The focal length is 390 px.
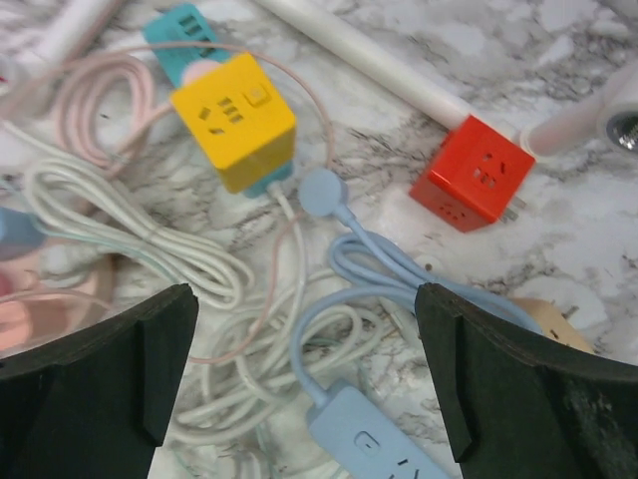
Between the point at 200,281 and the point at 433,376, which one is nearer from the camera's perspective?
the point at 433,376

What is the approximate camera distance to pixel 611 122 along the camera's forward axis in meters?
0.19

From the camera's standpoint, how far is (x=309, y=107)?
1.105 ft

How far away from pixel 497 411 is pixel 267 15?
0.36m

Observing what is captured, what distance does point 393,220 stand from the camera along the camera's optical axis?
32.9 cm

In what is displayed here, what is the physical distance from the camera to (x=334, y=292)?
12.62 inches

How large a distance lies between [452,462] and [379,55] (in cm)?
33.6

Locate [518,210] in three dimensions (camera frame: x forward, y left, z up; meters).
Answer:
(0.335, -0.170, 0.027)

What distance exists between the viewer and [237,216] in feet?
1.06

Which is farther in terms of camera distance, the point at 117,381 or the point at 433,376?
the point at 433,376

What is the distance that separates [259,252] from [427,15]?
26.0cm

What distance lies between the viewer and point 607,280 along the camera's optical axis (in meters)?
0.33

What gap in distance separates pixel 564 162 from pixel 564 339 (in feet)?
0.54

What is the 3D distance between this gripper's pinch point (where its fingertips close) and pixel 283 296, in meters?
0.15

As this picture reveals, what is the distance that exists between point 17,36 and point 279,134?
27.5cm

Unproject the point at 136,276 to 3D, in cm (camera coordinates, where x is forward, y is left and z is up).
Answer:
(31.5, 15.0, -2.9)

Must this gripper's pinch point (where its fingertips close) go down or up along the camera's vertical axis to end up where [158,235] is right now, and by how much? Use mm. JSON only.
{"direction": "up", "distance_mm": 24}

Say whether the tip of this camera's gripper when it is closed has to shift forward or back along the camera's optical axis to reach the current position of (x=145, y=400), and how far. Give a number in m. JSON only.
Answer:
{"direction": "back", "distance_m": 0.044}

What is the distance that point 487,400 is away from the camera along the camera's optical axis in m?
0.09

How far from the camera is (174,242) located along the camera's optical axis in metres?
0.28

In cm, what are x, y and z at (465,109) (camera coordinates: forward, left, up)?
(31.7, -11.7, 10.8)

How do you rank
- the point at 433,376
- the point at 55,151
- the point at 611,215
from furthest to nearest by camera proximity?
1. the point at 611,215
2. the point at 55,151
3. the point at 433,376

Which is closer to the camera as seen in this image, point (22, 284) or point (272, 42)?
point (22, 284)

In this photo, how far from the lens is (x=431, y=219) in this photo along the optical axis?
1.084 feet

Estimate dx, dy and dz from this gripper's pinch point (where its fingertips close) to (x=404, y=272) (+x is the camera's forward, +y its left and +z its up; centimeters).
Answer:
(13.3, -6.5, -0.3)

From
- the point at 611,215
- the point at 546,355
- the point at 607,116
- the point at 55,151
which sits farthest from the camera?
the point at 611,215

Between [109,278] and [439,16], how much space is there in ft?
1.18
